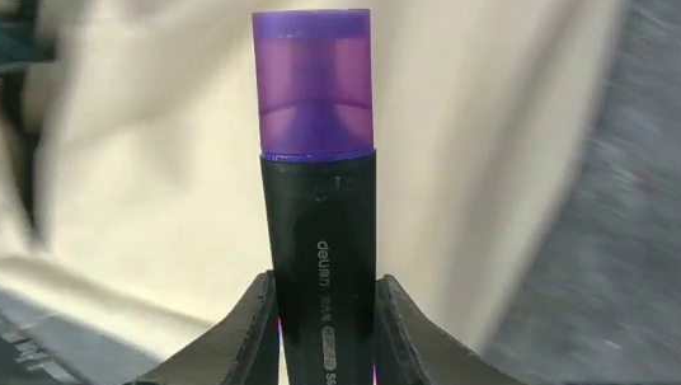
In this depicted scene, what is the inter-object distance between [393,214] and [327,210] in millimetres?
99

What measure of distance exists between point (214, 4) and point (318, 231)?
0.115 m

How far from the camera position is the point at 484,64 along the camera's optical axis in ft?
0.726

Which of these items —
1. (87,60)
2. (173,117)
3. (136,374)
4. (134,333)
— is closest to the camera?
(87,60)

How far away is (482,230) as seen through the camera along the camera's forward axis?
226 millimetres

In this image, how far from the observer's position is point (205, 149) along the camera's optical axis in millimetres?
222

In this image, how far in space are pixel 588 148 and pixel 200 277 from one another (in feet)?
0.638

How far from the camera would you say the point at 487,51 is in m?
0.221

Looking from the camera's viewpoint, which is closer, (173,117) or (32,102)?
(173,117)

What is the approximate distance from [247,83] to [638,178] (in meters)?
0.190

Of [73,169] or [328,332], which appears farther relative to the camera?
[73,169]

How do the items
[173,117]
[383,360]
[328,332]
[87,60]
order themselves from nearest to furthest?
[383,360] < [328,332] < [87,60] < [173,117]

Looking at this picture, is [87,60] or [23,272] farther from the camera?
[23,272]

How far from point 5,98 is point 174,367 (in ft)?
0.737

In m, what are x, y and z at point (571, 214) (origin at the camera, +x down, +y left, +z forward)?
(0.011, -0.114, 0.272)

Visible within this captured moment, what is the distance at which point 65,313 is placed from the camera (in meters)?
0.253

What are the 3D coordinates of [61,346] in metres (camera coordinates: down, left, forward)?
(0.095, 0.173, 0.332)

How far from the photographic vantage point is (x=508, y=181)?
0.747 ft

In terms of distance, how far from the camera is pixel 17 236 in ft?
0.813

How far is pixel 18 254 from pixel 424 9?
0.698ft

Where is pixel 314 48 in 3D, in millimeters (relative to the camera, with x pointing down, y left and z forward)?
(-31, 6, 120)

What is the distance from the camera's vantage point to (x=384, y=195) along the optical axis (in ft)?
0.756

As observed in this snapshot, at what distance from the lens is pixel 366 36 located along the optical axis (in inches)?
4.95
